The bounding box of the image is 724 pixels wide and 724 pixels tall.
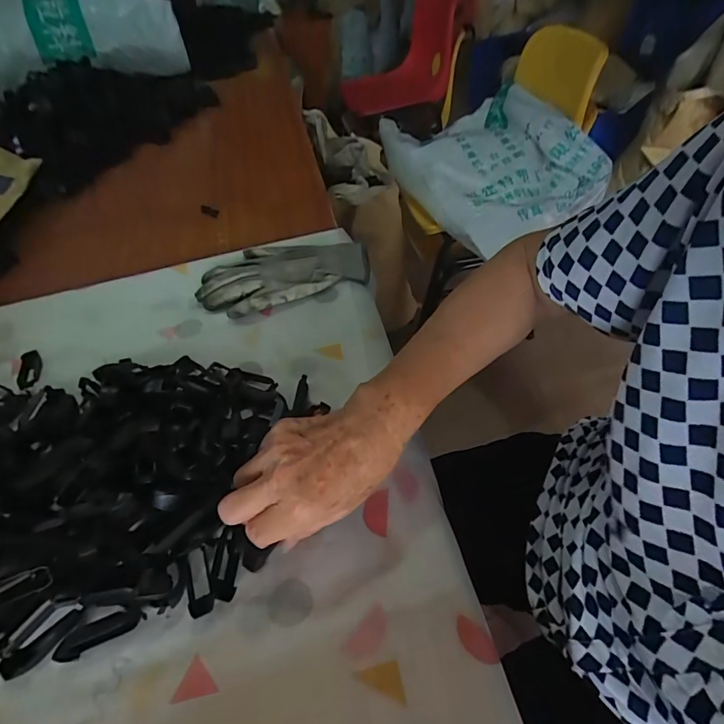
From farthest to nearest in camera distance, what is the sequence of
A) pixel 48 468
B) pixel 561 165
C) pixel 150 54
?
1. pixel 150 54
2. pixel 561 165
3. pixel 48 468

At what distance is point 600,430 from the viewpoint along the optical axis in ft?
1.499

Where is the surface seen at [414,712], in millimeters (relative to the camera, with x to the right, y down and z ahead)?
(33, 222, 274)

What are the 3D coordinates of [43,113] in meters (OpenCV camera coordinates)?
(-0.583, -0.456, 0.794)

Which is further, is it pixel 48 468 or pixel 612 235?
pixel 48 468

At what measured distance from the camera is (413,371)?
0.330m

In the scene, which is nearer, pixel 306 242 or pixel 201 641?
pixel 201 641

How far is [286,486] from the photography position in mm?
292

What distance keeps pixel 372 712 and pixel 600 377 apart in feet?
3.320

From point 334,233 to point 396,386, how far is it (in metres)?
0.352

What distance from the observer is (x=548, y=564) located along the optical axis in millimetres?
399

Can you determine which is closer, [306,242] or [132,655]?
[132,655]

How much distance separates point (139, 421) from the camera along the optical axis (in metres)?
0.366

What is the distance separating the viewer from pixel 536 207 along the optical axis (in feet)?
2.689

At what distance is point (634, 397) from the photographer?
28.5cm

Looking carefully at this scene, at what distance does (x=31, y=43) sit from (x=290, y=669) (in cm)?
137.0

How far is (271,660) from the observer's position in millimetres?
291

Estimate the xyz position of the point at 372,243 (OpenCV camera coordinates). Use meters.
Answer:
(0.025, -0.278, 1.014)

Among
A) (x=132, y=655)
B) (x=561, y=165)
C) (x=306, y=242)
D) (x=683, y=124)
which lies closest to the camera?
(x=132, y=655)

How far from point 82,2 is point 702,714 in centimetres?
153.1

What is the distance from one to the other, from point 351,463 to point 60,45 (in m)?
1.285

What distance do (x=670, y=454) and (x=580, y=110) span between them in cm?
79.3

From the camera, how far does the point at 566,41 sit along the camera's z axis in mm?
833
